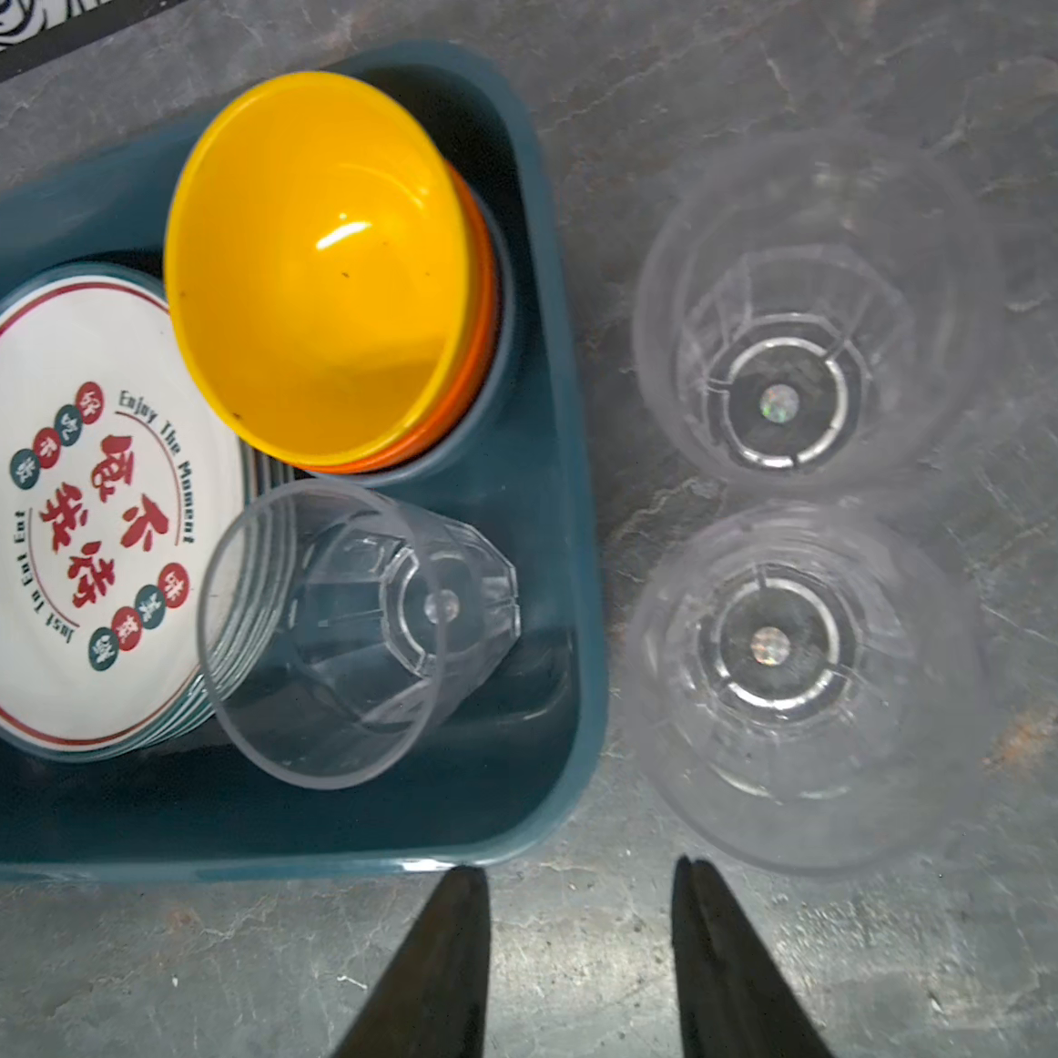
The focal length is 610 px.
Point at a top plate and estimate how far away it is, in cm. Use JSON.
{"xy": [83, 464], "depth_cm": 28.6}
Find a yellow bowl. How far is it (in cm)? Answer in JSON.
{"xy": [320, 248], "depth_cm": 22.4}
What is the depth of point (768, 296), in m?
0.24
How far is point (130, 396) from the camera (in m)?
0.28
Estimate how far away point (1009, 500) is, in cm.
21.4
